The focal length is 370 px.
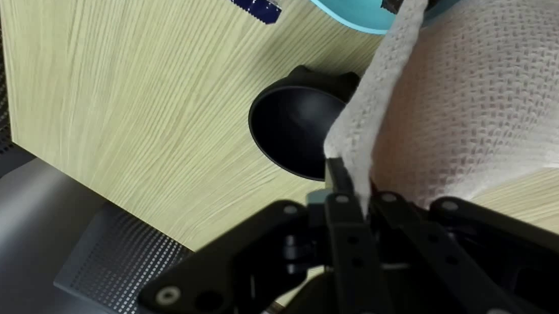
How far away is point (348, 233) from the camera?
0.100 metres

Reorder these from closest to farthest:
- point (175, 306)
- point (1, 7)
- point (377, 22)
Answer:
point (175, 306) → point (377, 22) → point (1, 7)

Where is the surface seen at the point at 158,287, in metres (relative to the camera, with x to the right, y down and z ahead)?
(-0.028, 0.031, 0.088)

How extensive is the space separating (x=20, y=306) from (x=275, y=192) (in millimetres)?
974

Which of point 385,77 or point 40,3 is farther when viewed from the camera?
point 40,3

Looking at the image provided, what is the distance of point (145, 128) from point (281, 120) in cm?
25.5

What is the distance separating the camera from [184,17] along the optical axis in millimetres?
368

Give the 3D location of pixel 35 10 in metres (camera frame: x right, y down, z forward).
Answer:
(-0.292, -0.175, 0.435)

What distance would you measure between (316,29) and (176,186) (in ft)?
1.359

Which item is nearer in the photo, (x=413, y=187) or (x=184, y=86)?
(x=413, y=187)

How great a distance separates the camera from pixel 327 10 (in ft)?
0.913

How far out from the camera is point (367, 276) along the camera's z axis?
83 mm

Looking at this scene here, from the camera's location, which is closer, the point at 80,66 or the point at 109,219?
the point at 80,66

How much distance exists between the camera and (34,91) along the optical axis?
0.572 metres

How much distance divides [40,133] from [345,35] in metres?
0.614

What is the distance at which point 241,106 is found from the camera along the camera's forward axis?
0.435 meters

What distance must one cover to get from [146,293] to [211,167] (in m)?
0.476

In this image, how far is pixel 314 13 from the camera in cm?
31.6

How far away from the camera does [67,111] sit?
58.5cm

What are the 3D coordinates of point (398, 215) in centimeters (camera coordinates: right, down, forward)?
(3.7, 1.8, 11.7)

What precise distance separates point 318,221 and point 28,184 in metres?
1.224

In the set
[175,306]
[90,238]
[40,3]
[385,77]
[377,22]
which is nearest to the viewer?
[175,306]

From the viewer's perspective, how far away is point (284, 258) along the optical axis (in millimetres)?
121
